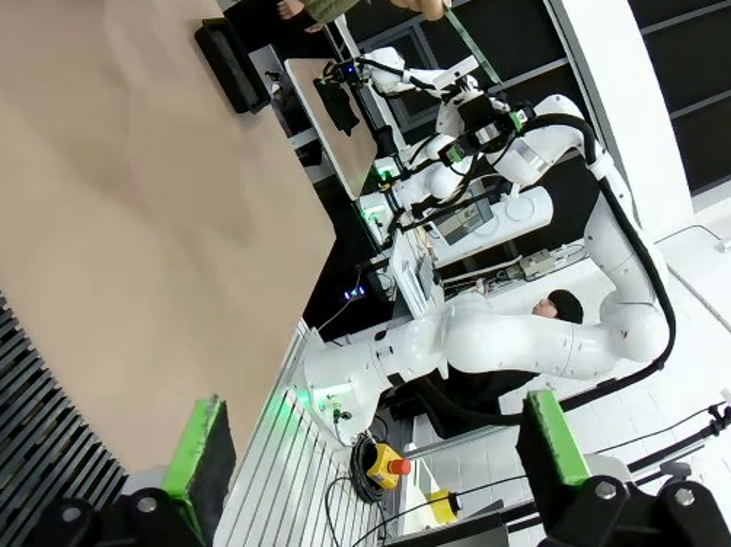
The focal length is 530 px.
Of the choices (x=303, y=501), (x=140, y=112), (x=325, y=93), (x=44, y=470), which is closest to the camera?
(x=44, y=470)

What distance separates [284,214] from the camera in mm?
899

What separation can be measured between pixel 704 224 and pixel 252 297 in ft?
16.830

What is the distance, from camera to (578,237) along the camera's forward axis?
5122 millimetres

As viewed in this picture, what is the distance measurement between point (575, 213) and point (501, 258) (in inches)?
35.49

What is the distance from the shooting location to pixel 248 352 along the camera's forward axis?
0.607m

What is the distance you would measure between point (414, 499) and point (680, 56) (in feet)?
16.457

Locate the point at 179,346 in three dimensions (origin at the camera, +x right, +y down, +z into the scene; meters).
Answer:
(-0.180, 0.072, 0.487)

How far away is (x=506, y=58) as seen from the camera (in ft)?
14.919

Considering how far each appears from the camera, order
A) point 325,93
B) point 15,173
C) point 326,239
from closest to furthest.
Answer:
point 15,173, point 326,239, point 325,93

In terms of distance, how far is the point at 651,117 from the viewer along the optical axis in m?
4.445

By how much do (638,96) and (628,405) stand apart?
117.48 inches

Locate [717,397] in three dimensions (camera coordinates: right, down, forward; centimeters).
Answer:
(217.9, 79.2, 271.5)

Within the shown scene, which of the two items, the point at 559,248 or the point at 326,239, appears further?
the point at 559,248

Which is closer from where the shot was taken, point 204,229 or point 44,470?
point 44,470

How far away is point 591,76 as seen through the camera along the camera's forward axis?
4359 millimetres

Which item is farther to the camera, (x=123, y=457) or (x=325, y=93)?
(x=325, y=93)

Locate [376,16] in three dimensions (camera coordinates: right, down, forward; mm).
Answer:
(91, -2380, 4503)

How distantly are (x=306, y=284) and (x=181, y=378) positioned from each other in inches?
16.24

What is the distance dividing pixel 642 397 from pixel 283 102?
9.385 ft

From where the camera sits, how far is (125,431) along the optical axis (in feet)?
1.230

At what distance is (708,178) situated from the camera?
4698mm

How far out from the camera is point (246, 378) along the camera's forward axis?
0.580 meters
